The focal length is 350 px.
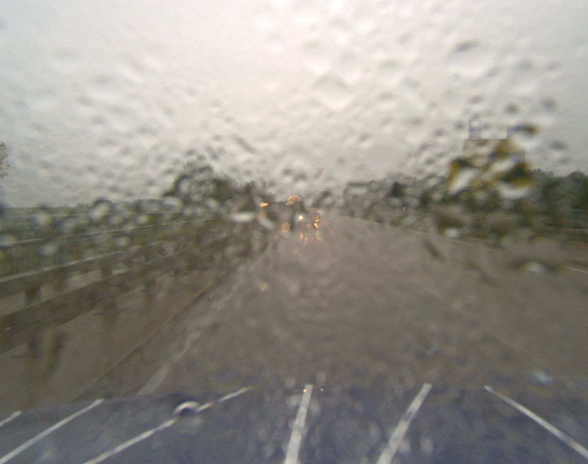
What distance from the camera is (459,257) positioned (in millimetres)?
10393

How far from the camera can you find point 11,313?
11.2 feet

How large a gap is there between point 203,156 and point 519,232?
2553 cm

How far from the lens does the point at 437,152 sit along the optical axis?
1681 centimetres

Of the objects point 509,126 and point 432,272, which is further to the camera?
point 509,126

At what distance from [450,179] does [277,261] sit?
10.7 metres

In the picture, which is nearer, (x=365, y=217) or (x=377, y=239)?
(x=377, y=239)

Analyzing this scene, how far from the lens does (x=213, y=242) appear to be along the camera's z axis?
10706 mm

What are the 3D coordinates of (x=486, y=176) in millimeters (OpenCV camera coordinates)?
(9269, -2656, 16184)

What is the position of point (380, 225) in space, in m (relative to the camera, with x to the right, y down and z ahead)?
(6.91, -0.52, 27.22)

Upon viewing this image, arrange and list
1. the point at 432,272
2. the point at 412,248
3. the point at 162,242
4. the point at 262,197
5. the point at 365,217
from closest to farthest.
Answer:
1. the point at 432,272
2. the point at 412,248
3. the point at 162,242
4. the point at 365,217
5. the point at 262,197

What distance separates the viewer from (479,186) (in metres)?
16.3

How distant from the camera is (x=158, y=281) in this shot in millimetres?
6030

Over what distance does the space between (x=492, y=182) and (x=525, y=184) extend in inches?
63.6

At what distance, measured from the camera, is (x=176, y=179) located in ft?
100

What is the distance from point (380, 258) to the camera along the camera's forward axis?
10.9 meters

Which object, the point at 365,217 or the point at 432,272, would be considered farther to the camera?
the point at 365,217

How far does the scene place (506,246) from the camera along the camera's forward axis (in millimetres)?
11176

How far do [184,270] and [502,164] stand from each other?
15.6 metres

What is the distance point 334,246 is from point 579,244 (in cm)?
812

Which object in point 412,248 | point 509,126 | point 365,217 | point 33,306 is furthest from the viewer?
point 365,217

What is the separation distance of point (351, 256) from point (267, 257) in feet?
9.14

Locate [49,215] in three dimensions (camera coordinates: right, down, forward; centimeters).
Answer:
(-1019, -73, 1523)
